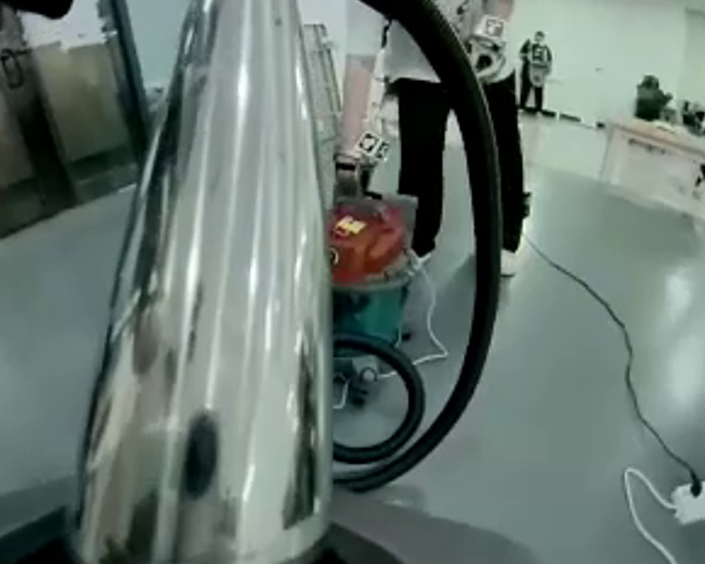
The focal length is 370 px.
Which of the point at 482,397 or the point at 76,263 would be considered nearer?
the point at 482,397

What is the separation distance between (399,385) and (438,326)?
12.07 inches

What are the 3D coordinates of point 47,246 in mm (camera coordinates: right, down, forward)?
(-1690, -226, 1591)

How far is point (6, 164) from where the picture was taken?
5.128 ft

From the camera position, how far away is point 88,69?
186.1 cm

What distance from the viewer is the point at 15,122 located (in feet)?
5.053

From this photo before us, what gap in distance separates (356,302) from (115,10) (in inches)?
104.41

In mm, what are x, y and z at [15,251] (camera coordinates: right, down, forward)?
(-1908, -204, 1523)

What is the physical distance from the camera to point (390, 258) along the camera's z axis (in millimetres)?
928

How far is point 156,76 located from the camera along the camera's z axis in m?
2.390

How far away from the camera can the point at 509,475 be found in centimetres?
89.0

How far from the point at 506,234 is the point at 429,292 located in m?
0.480

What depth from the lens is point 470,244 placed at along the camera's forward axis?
1.836 metres

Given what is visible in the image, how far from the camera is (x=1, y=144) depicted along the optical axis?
4.915ft

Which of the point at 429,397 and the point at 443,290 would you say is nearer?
the point at 429,397

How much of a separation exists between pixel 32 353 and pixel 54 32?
7.060 feet

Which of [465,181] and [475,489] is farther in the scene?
[465,181]
